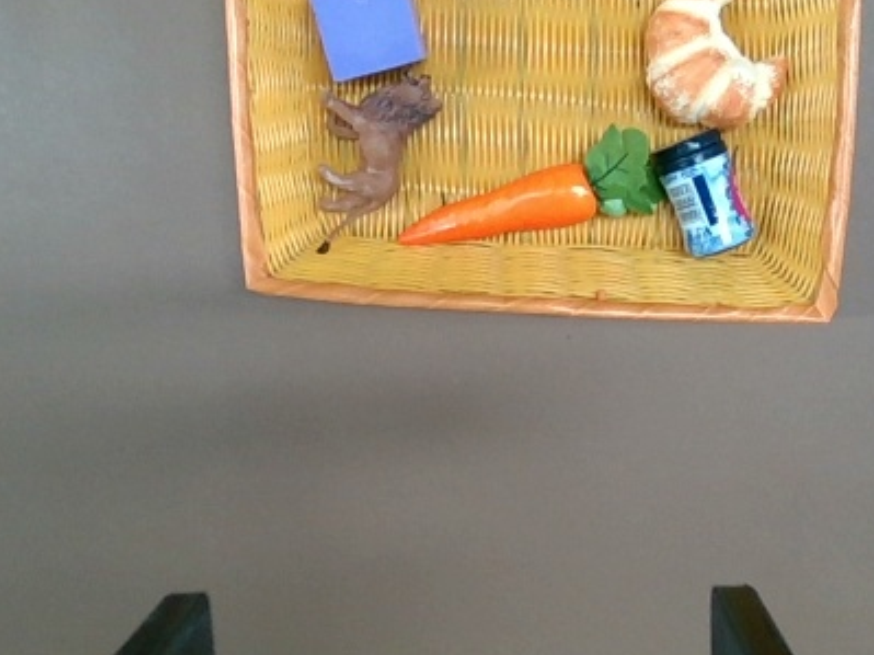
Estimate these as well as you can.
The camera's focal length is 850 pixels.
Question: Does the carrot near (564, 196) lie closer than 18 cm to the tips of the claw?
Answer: no

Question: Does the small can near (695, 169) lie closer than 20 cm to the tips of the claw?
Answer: no

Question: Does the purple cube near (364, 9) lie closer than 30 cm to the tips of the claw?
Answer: no

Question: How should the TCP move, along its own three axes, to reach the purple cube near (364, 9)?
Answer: left: 8.4 cm, up: 19.3 cm, forward: 39.3 cm

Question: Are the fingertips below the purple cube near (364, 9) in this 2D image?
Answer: yes

